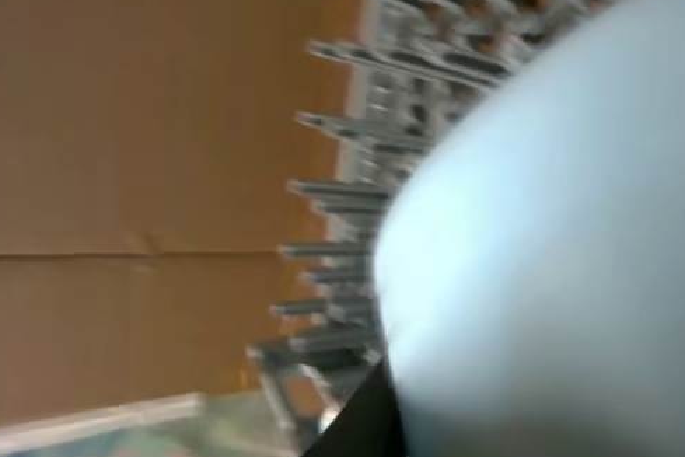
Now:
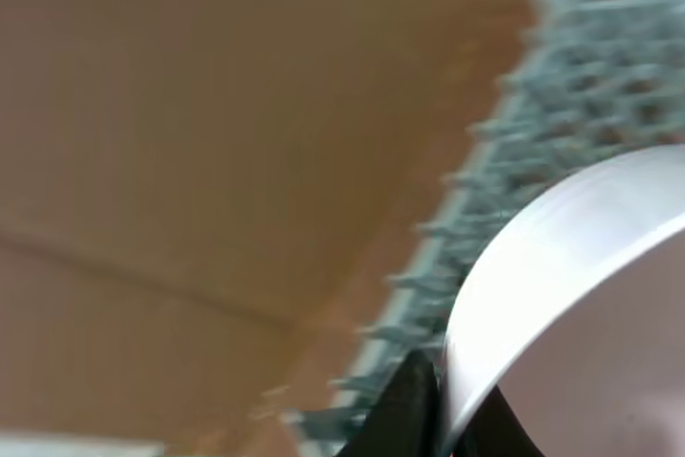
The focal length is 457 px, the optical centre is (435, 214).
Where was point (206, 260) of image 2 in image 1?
[142, 222]
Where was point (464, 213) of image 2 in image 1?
[366, 86]
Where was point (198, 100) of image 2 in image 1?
[32, 59]
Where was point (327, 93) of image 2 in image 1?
out of view
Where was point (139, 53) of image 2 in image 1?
out of view
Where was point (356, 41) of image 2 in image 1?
out of view
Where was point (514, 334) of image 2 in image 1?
moved
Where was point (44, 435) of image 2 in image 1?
[75, 414]
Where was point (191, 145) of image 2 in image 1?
[55, 112]
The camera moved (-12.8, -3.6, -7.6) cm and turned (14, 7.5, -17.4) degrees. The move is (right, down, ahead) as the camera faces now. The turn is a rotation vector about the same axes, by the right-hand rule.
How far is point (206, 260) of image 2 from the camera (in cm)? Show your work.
In image 1: (142, 222)
Lens distortion: small
Corrected for the turn = (142, 222) rotated by (-14, -7.5, 17.4) degrees = (41, 232)
Disparity in x = 41 - 206 = -165 px
Pixels from centre = 41 - 435 = -394 px
Depth = (focal length * move right - pixels from centre * move ahead) / disparity = (457 * (-12.8) - (-394) * (-7.6)) / (-165) = (-5849.6 - 2994.4) / (-165) = -8844 / (-165) = 53.6 cm
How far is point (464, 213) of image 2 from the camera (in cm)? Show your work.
In image 1: (366, 86)
Lens distortion: small
Corrected for the turn = (366, 86) rotated by (-14, -7.5, 17.4) degrees = (333, 175)
Disparity in x = 333 - 464 = -131 px
Pixels from centre = 333 - 435 = -102 px
Depth = (focal length * move right - pixels from centre * move ahead) / disparity = (457 * (-12.8) - (-102) * (-7.6)) / (-131) = (-5849.6 - 775.2) / (-131) = -6624.8 / (-131) = 50.6 cm
